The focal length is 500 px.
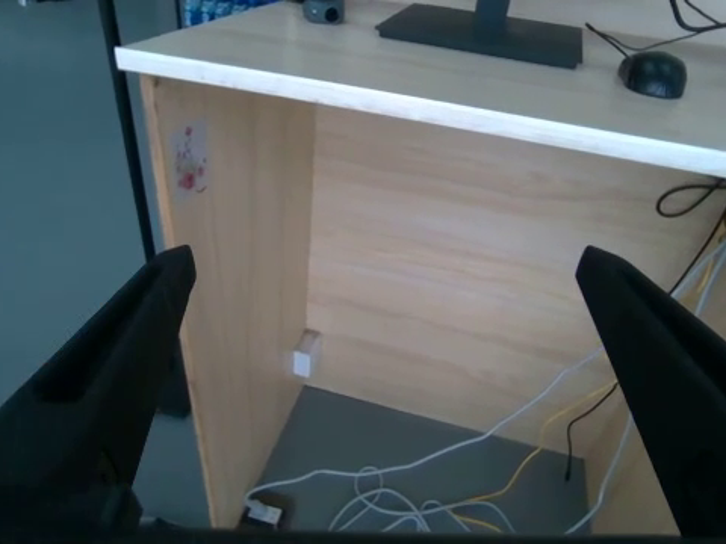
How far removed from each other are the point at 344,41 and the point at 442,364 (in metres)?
0.776

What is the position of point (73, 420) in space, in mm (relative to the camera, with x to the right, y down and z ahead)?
(-44, 23, 73)

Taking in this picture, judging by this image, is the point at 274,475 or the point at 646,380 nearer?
the point at 646,380

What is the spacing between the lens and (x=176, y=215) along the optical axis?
523 mm

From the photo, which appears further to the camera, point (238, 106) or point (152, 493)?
point (152, 493)

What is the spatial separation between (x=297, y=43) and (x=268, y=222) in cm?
33.5

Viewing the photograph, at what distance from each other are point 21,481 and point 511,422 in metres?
1.200

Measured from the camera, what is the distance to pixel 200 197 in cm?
55.9

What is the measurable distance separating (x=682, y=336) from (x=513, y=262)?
87.5 centimetres

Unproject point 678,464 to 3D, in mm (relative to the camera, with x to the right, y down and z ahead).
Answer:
(58, 35, 91)

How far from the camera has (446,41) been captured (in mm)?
539

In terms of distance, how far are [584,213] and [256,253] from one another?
1.850ft

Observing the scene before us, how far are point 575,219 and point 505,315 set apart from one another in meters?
0.238

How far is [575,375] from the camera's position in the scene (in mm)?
1040

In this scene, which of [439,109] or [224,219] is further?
[224,219]

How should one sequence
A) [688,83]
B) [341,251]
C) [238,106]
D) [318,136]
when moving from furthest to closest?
1. [341,251]
2. [318,136]
3. [238,106]
4. [688,83]

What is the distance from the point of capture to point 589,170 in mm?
826

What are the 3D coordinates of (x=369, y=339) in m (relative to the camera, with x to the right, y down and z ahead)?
(0.011, 0.155, 1.124)

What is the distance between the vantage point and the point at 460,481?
1.093 m

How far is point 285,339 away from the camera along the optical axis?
100.7 cm

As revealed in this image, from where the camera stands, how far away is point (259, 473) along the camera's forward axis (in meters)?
1.057

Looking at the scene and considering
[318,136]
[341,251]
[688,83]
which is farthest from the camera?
[341,251]

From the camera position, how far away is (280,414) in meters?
1.102
